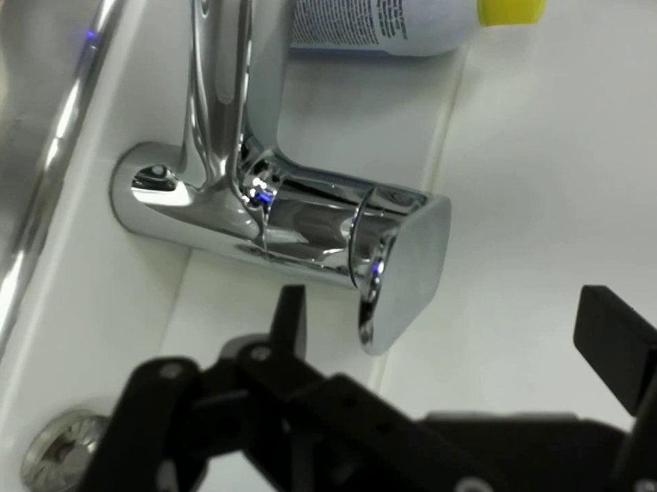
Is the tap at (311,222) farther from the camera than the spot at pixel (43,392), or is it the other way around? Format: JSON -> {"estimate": "spot at pixel (43,392)"}
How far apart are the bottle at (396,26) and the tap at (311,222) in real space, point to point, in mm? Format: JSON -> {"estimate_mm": 116}
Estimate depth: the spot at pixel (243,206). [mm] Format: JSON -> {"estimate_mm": 243}
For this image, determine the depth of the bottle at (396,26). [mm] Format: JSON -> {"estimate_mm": 261}
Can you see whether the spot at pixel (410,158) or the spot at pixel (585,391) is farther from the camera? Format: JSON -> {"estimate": "spot at pixel (410,158)"}
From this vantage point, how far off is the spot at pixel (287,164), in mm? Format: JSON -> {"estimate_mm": 249}
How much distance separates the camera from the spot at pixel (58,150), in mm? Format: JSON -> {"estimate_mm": 274}
